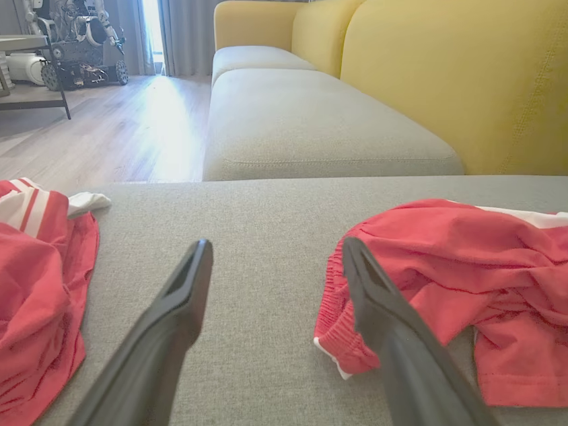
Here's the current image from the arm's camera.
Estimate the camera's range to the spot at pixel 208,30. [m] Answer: Around 3.402 m.
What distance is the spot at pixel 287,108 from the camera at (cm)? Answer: Around 87.7 cm.
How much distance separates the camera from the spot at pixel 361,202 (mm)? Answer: Around 414 mm.
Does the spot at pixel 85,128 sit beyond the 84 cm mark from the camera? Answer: Yes.
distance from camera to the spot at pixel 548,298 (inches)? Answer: Around 8.6 in.
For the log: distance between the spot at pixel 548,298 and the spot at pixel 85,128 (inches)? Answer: Around 85.2 in.
